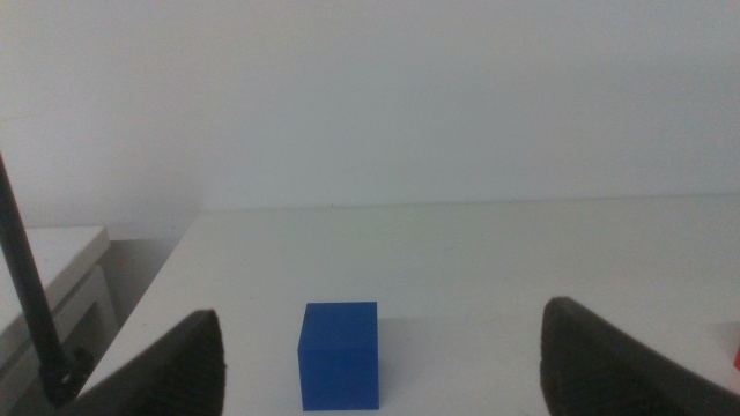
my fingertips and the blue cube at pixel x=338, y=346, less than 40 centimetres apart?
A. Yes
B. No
A
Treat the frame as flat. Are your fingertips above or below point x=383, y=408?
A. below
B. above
B
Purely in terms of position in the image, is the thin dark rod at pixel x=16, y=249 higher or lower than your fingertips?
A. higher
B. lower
A
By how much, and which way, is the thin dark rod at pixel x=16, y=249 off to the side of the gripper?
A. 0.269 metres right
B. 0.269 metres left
B
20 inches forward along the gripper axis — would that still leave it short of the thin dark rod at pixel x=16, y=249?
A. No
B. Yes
A
